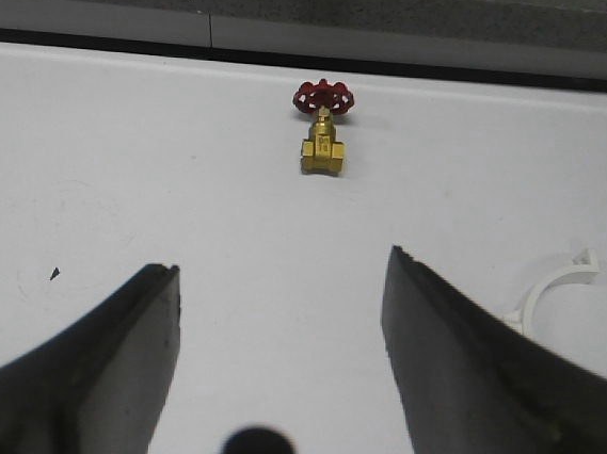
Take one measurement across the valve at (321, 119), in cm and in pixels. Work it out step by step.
Real span ≈ 7.5 cm
Endpoints: (317, 171), (325, 80)
Span in the image = √((325 − 317)² + (171 − 80)²) = 91 px
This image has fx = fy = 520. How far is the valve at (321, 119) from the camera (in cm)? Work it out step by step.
Depth = focal length × real span / span in the image = 520 × 7.5 / 91 = 42.9 cm
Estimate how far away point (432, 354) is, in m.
0.095
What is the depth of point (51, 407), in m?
0.063
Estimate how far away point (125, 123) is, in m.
0.455
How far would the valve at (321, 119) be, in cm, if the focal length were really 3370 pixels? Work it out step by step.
Depth = focal length × real span / span in the image = 3370 × 7.5 / 91 = 277.7 cm
